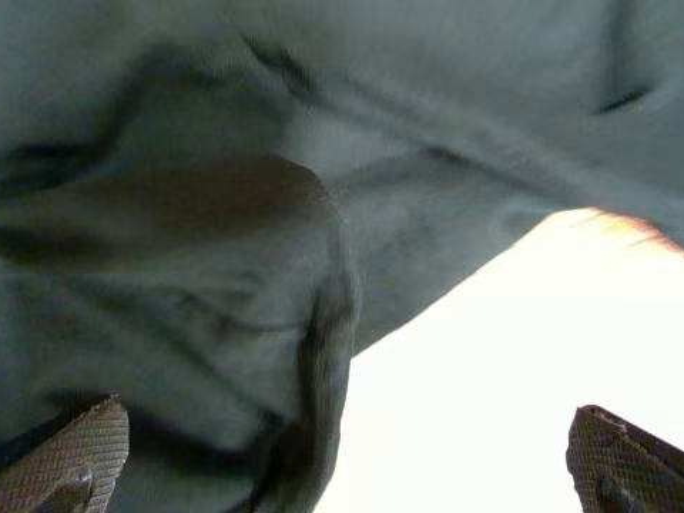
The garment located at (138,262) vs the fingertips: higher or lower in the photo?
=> higher
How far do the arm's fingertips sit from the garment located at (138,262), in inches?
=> 4.3
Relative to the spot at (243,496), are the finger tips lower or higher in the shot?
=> higher
